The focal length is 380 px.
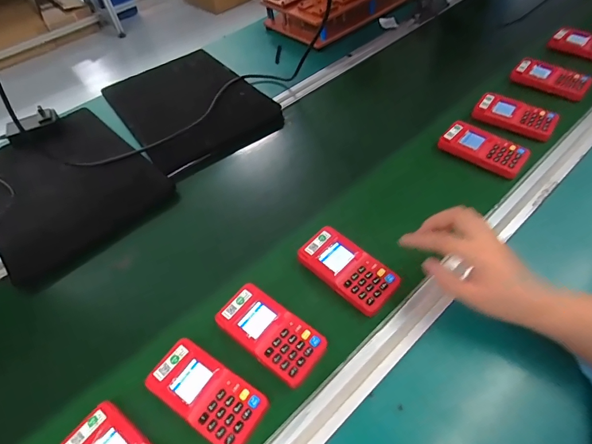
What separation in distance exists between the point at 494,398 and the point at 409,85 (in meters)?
0.908

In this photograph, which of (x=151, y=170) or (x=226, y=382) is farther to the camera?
(x=151, y=170)

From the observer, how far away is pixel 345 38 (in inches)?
34.15

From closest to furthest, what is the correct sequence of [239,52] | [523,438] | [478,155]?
[523,438]
[478,155]
[239,52]

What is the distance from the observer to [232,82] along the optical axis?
771 mm

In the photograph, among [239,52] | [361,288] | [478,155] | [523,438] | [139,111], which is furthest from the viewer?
[239,52]

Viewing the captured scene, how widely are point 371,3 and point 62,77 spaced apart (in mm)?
2228

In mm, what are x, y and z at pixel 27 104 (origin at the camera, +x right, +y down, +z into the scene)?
(-1492, -651, 2136)

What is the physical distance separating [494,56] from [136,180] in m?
0.870

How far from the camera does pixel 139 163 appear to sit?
2.071 feet

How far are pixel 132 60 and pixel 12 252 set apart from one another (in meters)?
2.306

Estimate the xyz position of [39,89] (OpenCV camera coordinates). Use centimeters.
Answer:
(-151.7, -78.5, 227.4)

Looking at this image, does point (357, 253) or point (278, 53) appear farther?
point (278, 53)

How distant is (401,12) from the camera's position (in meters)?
0.913

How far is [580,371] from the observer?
0.368 m

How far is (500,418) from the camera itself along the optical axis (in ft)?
1.229

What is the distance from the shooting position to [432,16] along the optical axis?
3.104ft

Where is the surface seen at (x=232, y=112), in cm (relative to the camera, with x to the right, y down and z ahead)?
(-11.9, -20.4, 71.4)

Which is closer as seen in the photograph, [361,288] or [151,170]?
[361,288]

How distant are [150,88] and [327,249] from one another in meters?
0.580

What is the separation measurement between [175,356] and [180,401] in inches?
1.84

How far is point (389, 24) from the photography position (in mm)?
905

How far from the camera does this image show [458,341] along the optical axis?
1.300 ft
